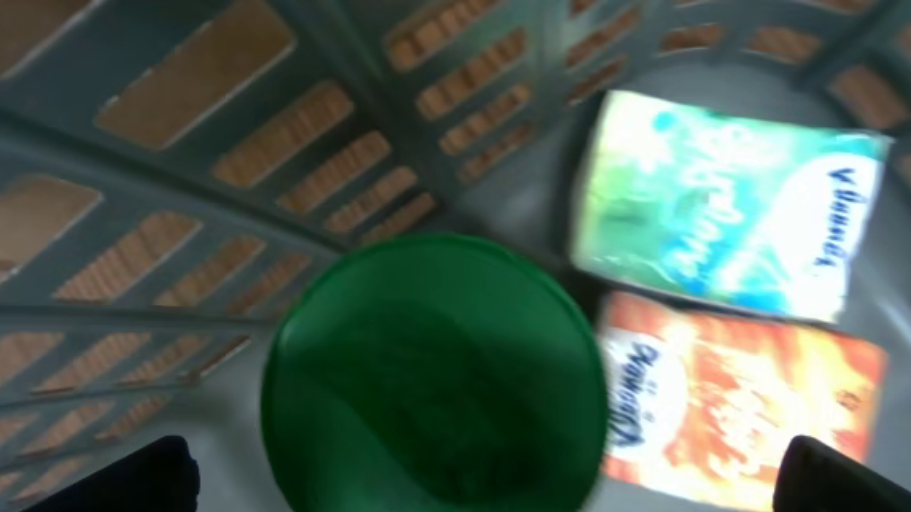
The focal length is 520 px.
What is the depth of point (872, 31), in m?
0.124
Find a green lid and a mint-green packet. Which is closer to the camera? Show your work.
Green lid: at (434, 391), depth ~ 9.2 cm
Mint-green packet: at (725, 199), depth ~ 14.1 cm
Compare the depths: 9.2 < 14.1
Answer: green lid
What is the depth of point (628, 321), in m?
0.149
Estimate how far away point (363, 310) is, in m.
0.094
